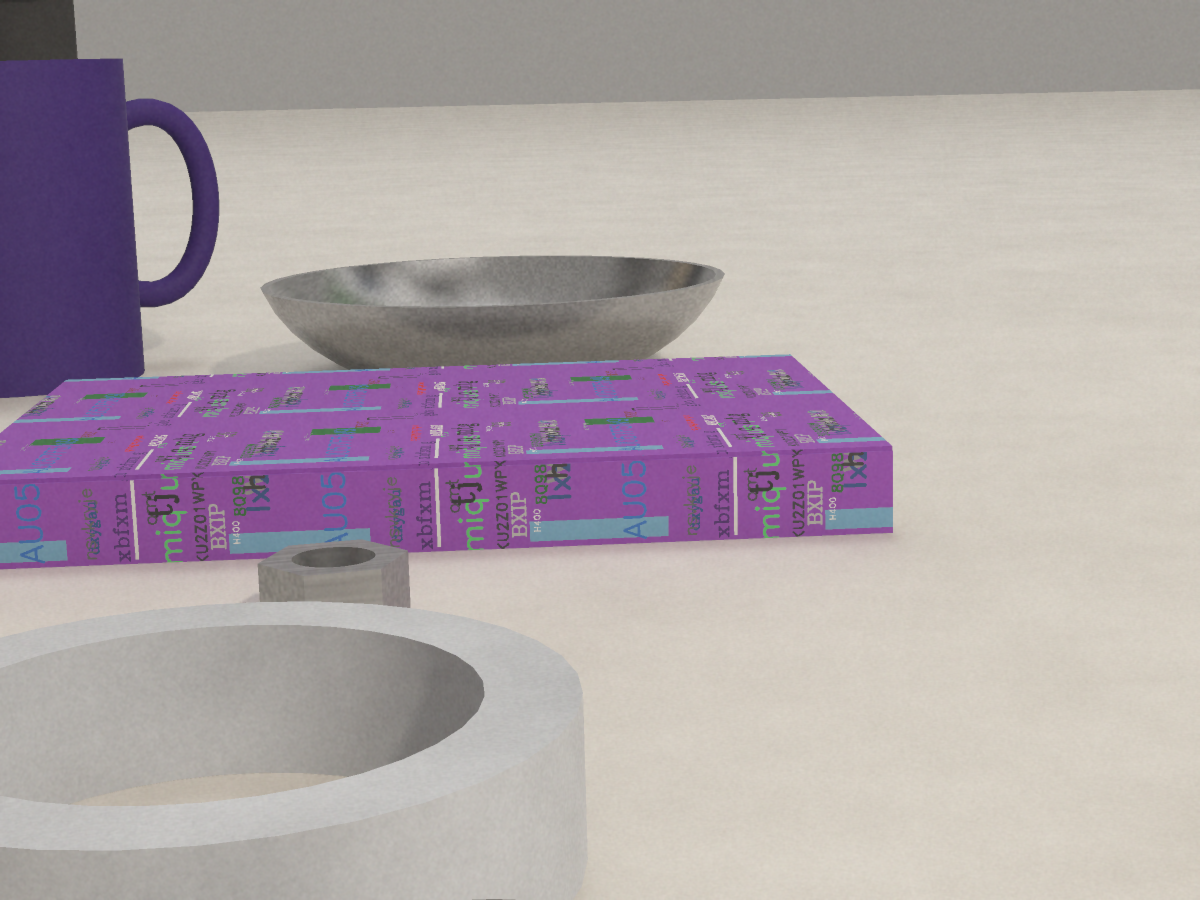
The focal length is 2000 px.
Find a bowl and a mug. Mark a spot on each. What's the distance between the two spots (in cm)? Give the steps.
Bowl: pixel (493, 325), depth ≈ 61.5 cm
Mug: pixel (82, 223), depth ≈ 68.4 cm
Gap in the image plane ≈ 15.0 cm
Depth gap = 68.4 - 61.5 = 6.9 cm
Distance = √(gap in the image plane² + depth gap²) = √(15.0² + 6.9²) = 16.5 cm
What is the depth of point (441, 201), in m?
1.58
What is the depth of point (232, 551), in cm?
44.8
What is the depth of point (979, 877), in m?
0.27
